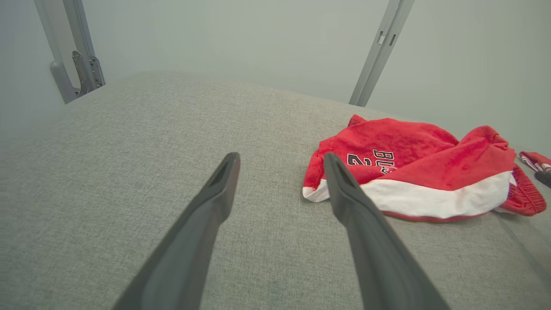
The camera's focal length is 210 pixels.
**Looking at this photo, what's the depth of the surface at (333, 55)? Reply in plain English.**
Looks like 25 inches.

**Estimate the distance between the camera and the surface at (311, 153). Reply in plain English.**
Estimated at 10 inches.

**Identify the one closer to the camera: the surface at (154, 100) or the surface at (512, 125). Reply in plain English.**
That would be the surface at (154, 100).

**If I'm looking through this camera, how far away is the surface at (415, 150)? Reply in plain English.**
I'd say 10 inches.

**From where this photo was taken, how far away is the surface at (496, 188)? Reply in plain English.**
It's roughly 8 inches from the lens.

